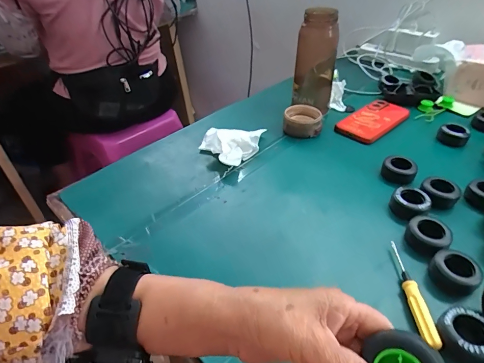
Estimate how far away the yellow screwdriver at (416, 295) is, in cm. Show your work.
Edges: (390, 241), (435, 349)
Real size across the view ≈ 12.6 cm
Size in the image = √((435 - 390)² + (349 - 241)²) = 117 px
Focal length ≈ 330 px
Depth = focal length · real size / size in the image = 330 · 12.6 / 117 = 35.5 cm
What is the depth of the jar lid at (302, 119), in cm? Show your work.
Edges: (283, 121), (322, 121)
Real size across the view ≈ 7.4 cm
Size in the image = 322 - 283 = 39 px
Depth = focal length · real size / size in the image = 330 · 7.4 / 39 = 62.6 cm
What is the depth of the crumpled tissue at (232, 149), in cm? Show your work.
Edges: (198, 147), (259, 148)
Real size across the view ≈ 10.3 cm
Size in the image = √((259 - 198)² + (148 - 147)²) = 61 px
Depth = focal length · real size / size in the image = 330 · 10.3 / 61 = 55.7 cm
